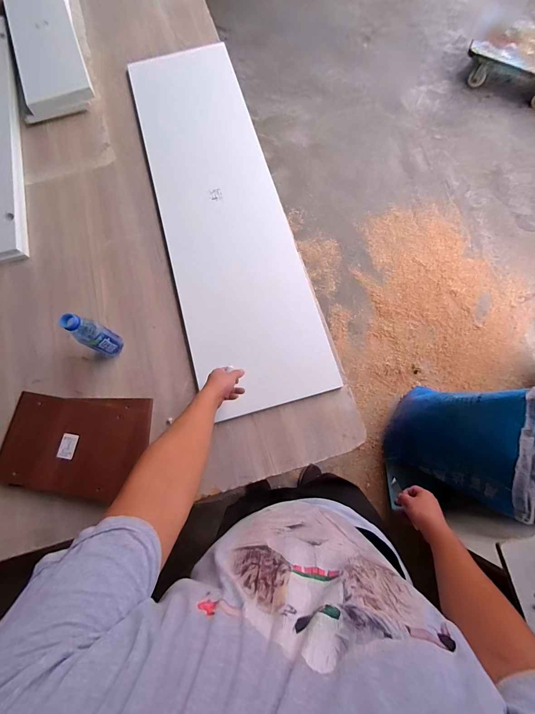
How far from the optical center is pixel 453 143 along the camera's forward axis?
80.42 inches

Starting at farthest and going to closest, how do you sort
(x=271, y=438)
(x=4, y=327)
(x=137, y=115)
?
(x=137, y=115), (x=4, y=327), (x=271, y=438)

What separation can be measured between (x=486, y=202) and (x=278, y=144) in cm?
140.1

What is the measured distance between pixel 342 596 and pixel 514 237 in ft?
7.56

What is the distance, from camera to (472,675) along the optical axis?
0.22 m

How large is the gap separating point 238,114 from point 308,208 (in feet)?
2.68

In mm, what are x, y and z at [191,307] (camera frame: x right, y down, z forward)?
(-226, -146, 894)

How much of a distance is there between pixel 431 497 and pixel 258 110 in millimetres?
2542

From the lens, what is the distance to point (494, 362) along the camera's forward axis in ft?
5.17

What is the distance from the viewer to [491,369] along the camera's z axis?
157.0 centimetres

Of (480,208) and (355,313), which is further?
(480,208)

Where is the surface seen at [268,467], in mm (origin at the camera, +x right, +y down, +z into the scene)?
(3, 289, 792)

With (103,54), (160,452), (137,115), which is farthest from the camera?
(103,54)

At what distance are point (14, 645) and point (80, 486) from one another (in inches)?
26.47

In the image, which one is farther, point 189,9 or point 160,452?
point 189,9

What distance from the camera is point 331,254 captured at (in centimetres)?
174.4

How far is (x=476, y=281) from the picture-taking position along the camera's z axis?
1.71 m

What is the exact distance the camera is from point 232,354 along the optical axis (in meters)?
0.87

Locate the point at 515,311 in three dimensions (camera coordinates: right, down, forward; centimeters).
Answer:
(136.8, -24.9, 166.1)

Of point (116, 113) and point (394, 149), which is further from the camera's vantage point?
point (394, 149)

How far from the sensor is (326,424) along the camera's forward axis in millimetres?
817

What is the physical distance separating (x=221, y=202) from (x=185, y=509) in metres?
0.95

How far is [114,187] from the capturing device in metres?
1.04
